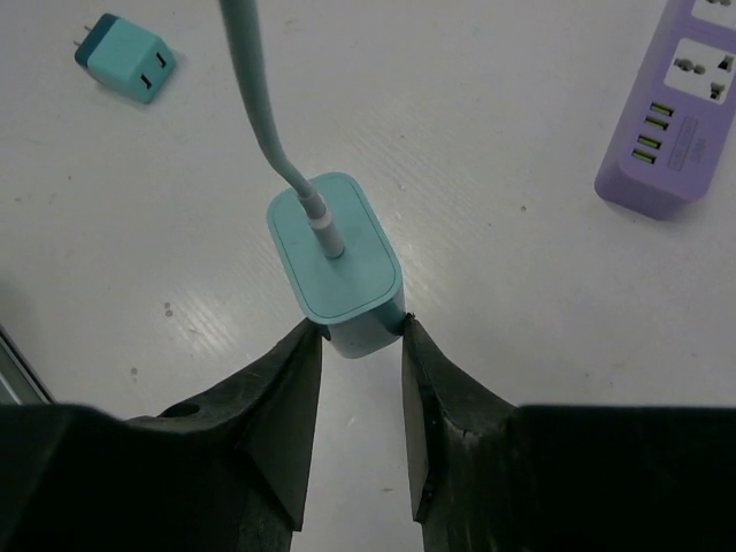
Q: As the camera sees it, are both 'the gripper isn't right of the teal blocky plug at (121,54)' and 'the teal blocky plug isn't left of the gripper' true?
A: no
Q: If the photo were cut along a vertical line running between the purple rectangular power strip and the teal blocky plug, which piece would hold the purple rectangular power strip, the right or left one?
A: right
Q: Does a push to the right in the image carry the purple rectangular power strip toward or away from the teal charger block at (349,293)?
A: away from
Q: If the true camera distance of the teal blocky plug were mistakenly recorded as the distance of the teal charger block at (349,293), would the recorded value for the teal charger block at (349,293) be too low or too high?
A: too high
Q: Raising the minimum range of a depth filter until one of the teal blocky plug or the teal charger block at (349,293) is dropped, which goes first?
A: the teal charger block
